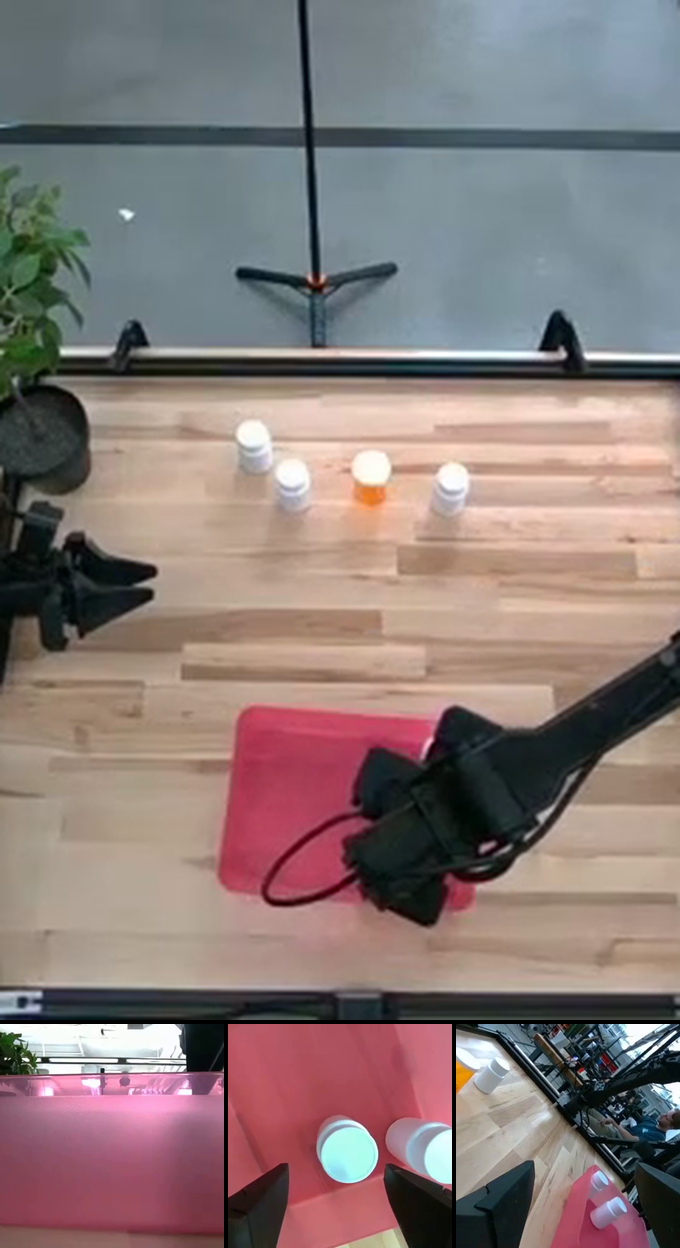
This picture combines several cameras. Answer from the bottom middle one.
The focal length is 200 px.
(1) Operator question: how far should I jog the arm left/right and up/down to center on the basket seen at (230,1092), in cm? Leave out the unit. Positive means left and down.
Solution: (9.7, -2.7)
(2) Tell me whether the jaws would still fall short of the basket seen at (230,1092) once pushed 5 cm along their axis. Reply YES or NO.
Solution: YES
